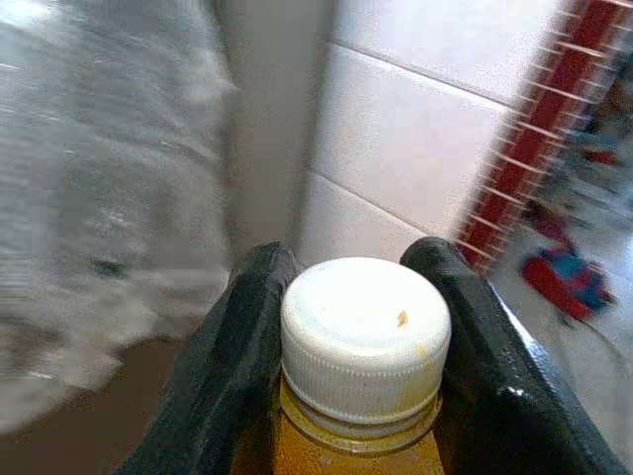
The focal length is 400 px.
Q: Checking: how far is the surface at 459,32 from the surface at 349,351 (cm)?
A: roughly 54.5 centimeters
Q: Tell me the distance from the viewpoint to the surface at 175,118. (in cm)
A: The camera is 32.8 centimeters from the surface at 175,118.
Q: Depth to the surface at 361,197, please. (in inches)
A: Maybe 26.6 inches.
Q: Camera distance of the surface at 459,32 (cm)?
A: 49.9 centimeters, roughly.
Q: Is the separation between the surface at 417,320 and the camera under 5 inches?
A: Yes.
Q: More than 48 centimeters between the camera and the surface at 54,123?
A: No.
